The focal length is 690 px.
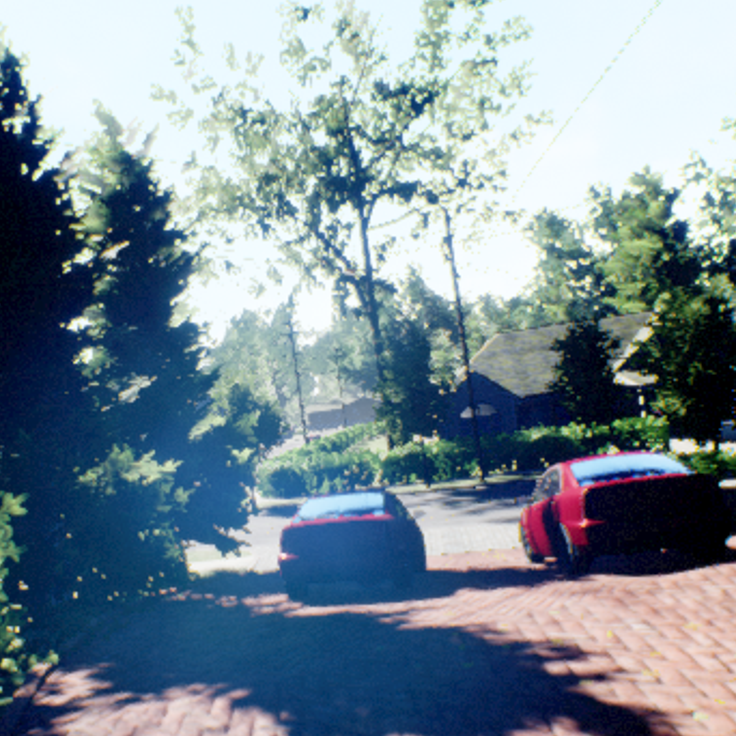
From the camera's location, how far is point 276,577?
15359mm

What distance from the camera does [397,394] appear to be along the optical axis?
30.7 meters

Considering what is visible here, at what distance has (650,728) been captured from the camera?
4664mm

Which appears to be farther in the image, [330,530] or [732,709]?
[330,530]

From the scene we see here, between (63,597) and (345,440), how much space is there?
53.9 m

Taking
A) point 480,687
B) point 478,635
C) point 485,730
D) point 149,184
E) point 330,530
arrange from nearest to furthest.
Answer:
point 485,730 < point 480,687 < point 478,635 < point 330,530 < point 149,184

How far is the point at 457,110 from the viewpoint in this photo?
3292 centimetres

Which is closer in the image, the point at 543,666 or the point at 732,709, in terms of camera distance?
the point at 732,709

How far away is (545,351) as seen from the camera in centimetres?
4644

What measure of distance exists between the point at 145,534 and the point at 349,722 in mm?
8699

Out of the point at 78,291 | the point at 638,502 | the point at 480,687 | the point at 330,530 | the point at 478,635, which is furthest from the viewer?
the point at 78,291

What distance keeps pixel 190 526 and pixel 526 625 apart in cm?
1177

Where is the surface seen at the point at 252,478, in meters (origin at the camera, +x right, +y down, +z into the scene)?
(-3.14, 2.96, 17.93)

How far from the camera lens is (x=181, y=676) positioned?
6.59 m

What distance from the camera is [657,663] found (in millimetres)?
5708

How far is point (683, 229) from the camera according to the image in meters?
75.9

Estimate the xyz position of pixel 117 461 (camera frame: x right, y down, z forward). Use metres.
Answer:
(-5.11, 1.90, 13.31)

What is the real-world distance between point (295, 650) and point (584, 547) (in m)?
4.19

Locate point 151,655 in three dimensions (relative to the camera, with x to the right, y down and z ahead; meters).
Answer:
(-2.57, 3.39, 7.70)

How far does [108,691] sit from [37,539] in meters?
5.15

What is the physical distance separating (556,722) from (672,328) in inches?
689

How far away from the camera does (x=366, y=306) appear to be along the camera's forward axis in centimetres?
3737

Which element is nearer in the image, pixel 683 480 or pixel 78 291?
pixel 683 480
